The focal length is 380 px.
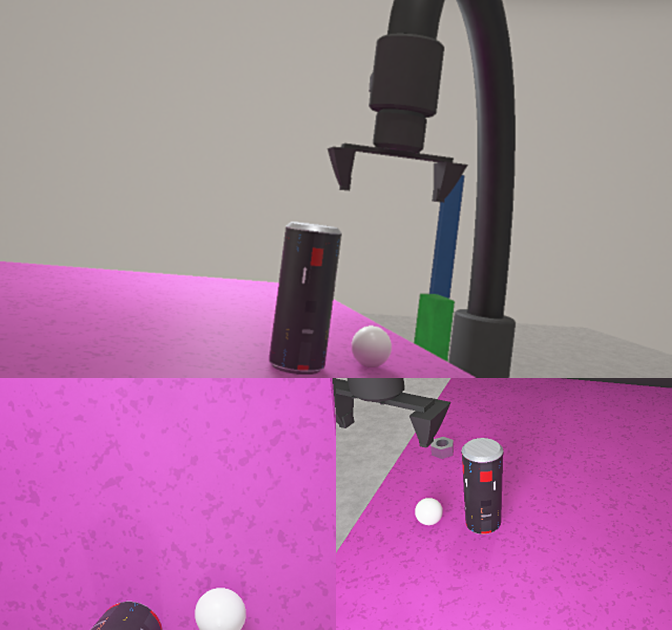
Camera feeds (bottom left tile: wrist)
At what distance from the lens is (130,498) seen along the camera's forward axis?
31.0 cm

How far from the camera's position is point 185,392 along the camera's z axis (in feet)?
0.958

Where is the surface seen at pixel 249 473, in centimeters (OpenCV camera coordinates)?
(6.2, -2.3, 29.1)

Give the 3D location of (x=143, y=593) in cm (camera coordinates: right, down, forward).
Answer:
(-2.0, 7.5, 32.0)

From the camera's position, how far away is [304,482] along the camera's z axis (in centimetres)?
28.3

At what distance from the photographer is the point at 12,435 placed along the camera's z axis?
0.320 metres

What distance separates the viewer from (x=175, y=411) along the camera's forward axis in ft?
0.968

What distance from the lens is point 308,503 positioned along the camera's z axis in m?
0.285

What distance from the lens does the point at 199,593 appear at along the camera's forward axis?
0.311 meters

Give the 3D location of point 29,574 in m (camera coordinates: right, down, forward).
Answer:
(-0.112, 0.059, 0.335)

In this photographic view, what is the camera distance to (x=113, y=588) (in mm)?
324

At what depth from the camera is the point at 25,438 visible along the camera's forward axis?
319 millimetres
